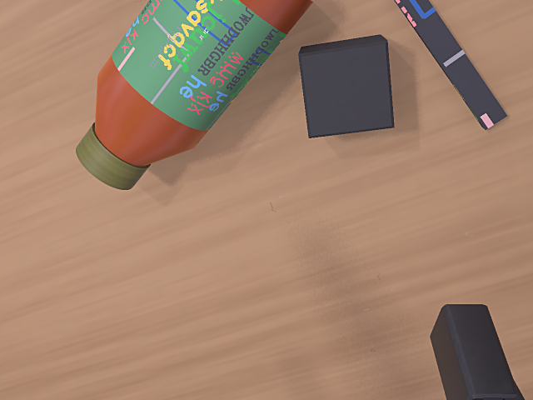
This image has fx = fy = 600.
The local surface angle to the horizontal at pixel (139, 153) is 42 degrees.
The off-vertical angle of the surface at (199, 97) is 55 degrees.
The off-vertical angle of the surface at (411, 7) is 90 degrees.
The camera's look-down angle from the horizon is 70 degrees.
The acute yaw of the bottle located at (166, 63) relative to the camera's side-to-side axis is 50 degrees.
